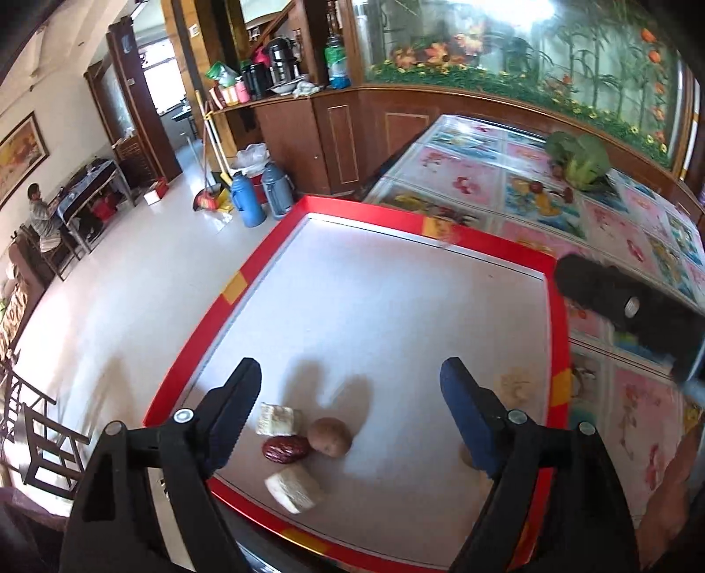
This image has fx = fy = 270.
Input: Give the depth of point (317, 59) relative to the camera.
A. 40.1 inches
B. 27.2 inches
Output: A.
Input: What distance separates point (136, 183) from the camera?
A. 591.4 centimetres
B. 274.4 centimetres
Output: B.
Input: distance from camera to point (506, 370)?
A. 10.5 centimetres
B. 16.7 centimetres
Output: B.
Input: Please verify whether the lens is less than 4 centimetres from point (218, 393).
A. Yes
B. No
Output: B.
